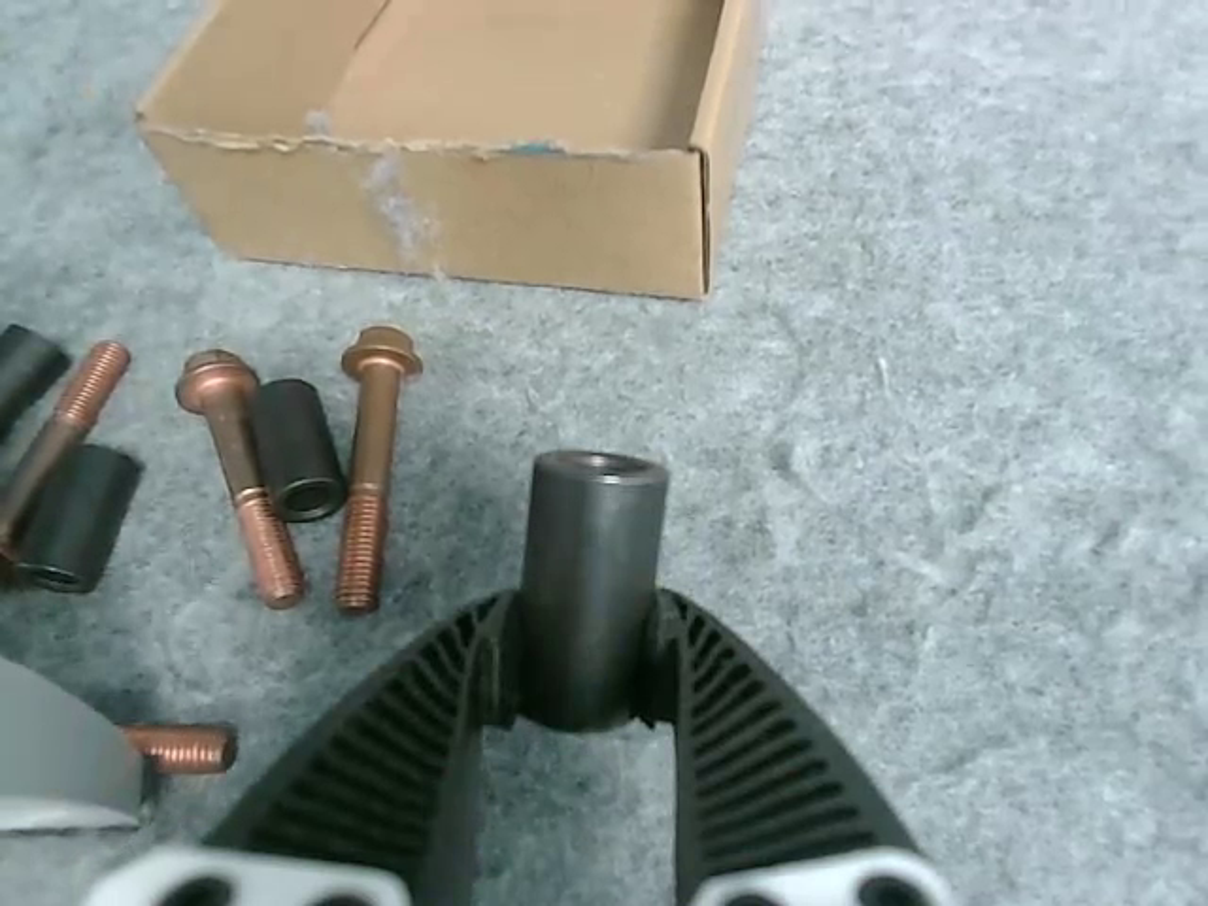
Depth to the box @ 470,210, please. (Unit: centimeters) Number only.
21.7
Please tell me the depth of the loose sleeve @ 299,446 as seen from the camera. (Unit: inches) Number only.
8.2
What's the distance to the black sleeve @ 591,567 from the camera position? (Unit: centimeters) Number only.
11.7
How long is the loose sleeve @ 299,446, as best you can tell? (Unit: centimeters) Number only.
3.8
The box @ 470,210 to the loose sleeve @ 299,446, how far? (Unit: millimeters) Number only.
73
